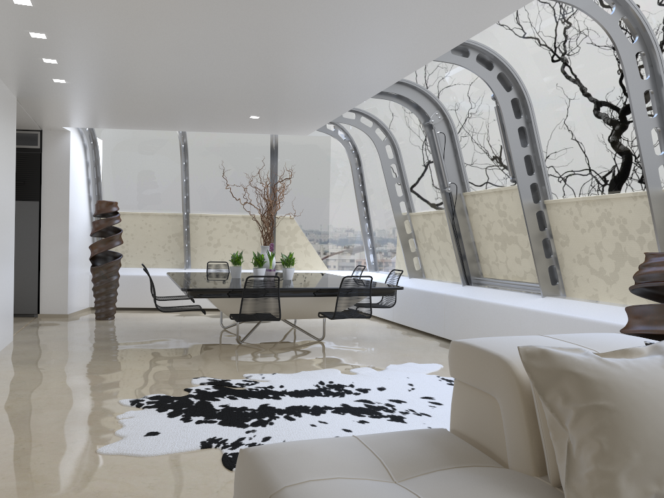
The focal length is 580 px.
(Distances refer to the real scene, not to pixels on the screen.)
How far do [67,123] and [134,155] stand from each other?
169cm

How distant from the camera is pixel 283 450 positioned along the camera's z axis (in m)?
2.09

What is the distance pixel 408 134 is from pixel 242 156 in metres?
3.23

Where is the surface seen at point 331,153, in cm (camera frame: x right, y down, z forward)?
(-2, -169, 1017)

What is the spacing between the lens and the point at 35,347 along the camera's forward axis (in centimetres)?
648

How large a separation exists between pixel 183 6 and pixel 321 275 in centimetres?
514

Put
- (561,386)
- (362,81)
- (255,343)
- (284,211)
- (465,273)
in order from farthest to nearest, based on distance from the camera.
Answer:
(284,211), (465,273), (255,343), (362,81), (561,386)

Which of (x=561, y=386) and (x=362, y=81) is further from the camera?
(x=362, y=81)

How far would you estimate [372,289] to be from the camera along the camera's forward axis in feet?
21.2

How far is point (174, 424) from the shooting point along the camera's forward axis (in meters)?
3.85

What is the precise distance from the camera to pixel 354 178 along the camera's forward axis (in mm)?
10128

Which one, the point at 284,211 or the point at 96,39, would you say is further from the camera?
the point at 284,211

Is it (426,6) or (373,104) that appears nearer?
(426,6)

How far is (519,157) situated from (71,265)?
692cm

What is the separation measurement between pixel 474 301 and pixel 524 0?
12.2ft

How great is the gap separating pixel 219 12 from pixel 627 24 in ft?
10.2

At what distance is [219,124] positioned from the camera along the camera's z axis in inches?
321

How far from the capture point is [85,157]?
9.60m

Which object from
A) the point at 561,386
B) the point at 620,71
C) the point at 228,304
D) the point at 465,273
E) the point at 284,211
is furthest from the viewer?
the point at 284,211

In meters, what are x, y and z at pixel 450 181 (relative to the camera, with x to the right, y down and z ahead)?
(1.50, -0.85, 7.29)

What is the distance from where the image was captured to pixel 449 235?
7.93 metres

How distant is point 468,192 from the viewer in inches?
283

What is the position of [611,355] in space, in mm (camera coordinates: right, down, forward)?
(925, 351, 1905)
